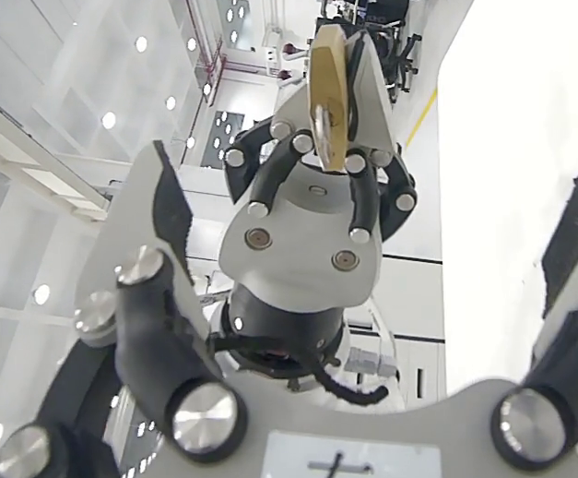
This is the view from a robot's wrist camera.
<question>hey which is further back, the small brass padlock at <328, 90> or point <5, 379></question>
<answer>point <5, 379></answer>
<question>For point <560, 91> and point <68, 127>, which is farther from the camera?</question>
<answer>point <68, 127></answer>
<question>Does point <211, 68> or point <172, 407> sit farther from the camera?</question>
<answer>point <211, 68></answer>
<question>Is point <147, 197> less than 4.9 cm out from the lens? Return a boolean.</question>
<answer>false</answer>
<question>Distance from camera to point <495, 133>: does it exceed 60 cm? Return a boolean.</question>
<answer>false</answer>
<question>If I drew a straight line from point <211, 68> to the small brass padlock at <328, 90>, how long would it be? Give it in cm. Just the number.</question>
<answer>592.1</answer>
